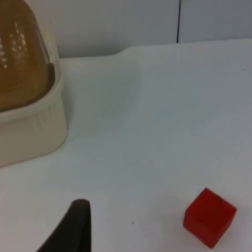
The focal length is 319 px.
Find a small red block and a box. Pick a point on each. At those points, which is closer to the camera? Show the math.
Small red block: pixel (209, 217), depth ≈ 43.1 cm
Box: pixel (0, 142), depth ≈ 52.7 cm
Comparison: 43.1 < 52.7
Closer to the camera: small red block
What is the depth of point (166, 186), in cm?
52.1
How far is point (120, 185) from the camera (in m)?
0.533
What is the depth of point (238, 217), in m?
0.475
